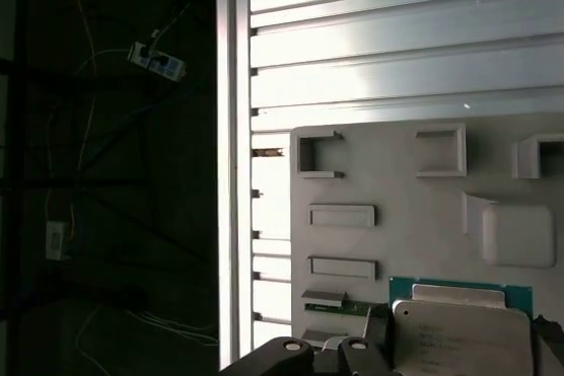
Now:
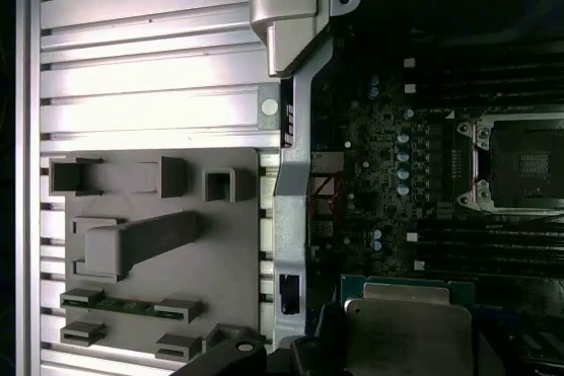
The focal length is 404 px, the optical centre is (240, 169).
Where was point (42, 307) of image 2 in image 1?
[253, 312]
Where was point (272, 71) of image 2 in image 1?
out of view
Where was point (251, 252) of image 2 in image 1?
out of view
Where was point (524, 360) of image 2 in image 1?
on the gripper
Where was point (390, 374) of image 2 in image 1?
on the gripper
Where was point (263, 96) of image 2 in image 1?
out of view
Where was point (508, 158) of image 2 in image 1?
out of view
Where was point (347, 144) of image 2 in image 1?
out of view
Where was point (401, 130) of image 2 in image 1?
out of view
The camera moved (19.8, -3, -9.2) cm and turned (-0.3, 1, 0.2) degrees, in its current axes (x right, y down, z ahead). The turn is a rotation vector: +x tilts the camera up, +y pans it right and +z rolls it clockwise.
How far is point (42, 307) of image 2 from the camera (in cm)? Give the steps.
In image 1: (253, 312)
Lens distortion: small
Corrected for the turn = (253, 312) rotated by (0.3, -1, -0.2) degrees = (246, 310)
Shift in x = 246 - 42 = 204 px
Pixels from centre = 246 - 240 = 6 px
Depth = (focal length × move right - pixels from centre × move ahead) / shift = (404 × 19.8 - 6 × (-9.2)) / 204 = (7999.2 - (-55.2)) / 204 = 8054.4 / 204 = 39.5 cm
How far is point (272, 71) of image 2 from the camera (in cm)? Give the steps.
In image 1: out of view, so can't triangulate
Depth ≈ 19.4 cm
